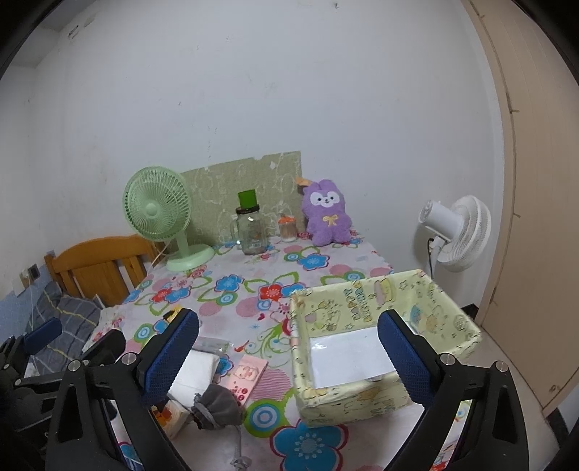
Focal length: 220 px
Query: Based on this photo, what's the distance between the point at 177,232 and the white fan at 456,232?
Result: The distance of the point at 177,232 from the white fan at 456,232 is about 883 mm.
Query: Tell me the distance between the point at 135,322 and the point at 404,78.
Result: Between the point at 135,322 and the point at 404,78, the distance is 1135 mm.
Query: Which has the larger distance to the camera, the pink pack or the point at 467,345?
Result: Of the pink pack and the point at 467,345, the one with the larger depth is the pink pack.
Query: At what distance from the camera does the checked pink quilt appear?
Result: The camera can't see the checked pink quilt from here.
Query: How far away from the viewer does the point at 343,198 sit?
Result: The z-distance from the camera to the point at 343,198 is 683 mm.
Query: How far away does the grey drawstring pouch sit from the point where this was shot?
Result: The grey drawstring pouch sits 200 mm from the camera.
